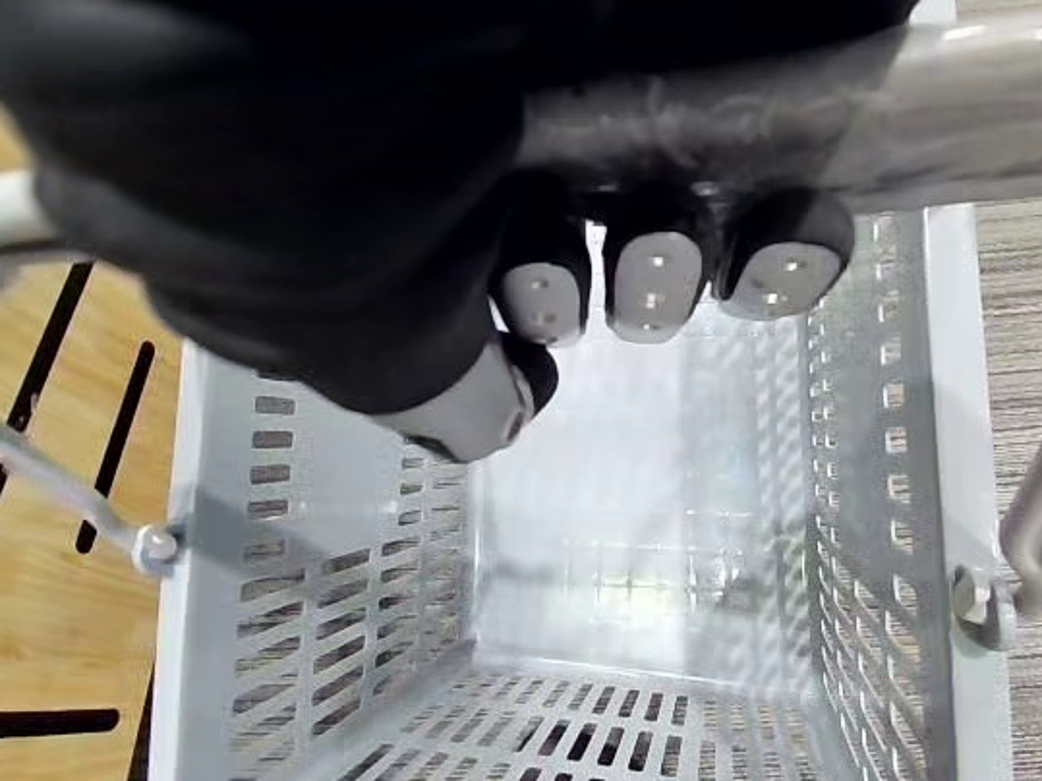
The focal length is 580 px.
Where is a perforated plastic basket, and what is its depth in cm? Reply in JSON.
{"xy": [679, 596], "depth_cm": 35.2}
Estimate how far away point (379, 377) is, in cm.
7.6
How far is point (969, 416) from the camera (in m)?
0.14
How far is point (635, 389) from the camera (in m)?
0.38
